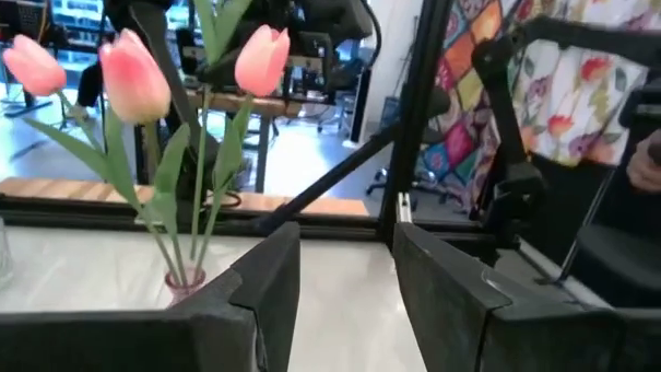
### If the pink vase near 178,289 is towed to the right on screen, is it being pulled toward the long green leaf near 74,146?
no

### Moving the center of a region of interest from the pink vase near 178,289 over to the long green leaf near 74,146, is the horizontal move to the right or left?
left

